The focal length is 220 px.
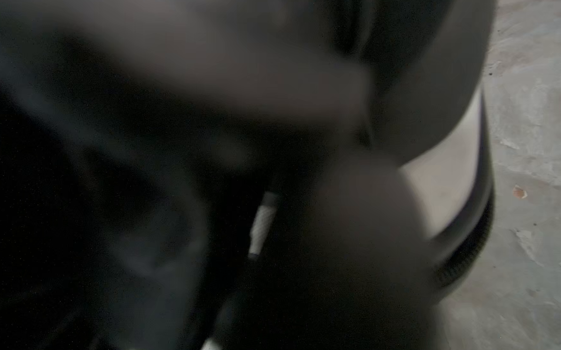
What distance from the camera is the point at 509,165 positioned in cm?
19.2

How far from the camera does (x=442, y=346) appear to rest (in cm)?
14.0

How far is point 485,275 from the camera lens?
0.502 ft

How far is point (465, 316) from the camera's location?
0.14 metres

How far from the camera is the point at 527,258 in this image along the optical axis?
15.0 centimetres

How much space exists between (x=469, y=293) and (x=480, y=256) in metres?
0.03

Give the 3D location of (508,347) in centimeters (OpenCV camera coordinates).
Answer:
(14.0, 9.9, 12.8)

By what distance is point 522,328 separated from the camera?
131mm

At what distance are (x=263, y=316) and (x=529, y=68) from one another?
366mm

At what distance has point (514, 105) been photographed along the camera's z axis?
22.5 centimetres

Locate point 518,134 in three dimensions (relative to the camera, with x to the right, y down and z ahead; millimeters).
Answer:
(220, -34, 205)

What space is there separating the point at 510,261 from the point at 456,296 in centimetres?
4.4

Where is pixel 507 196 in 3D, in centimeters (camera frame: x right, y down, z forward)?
(18.5, 1.6, 17.8)

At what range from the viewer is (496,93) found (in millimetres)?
242

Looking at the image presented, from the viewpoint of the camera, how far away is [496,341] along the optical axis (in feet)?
0.43
